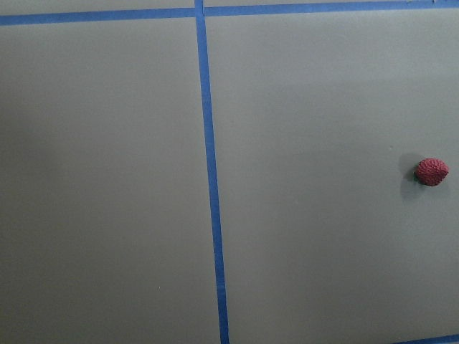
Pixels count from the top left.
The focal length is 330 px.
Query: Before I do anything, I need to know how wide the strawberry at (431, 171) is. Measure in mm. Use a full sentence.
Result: The physical width of the strawberry at (431, 171) comes out to 30 millimeters.
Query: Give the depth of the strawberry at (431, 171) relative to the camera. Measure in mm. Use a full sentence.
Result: The picture puts the strawberry at (431, 171) at a depth of 359 millimeters.
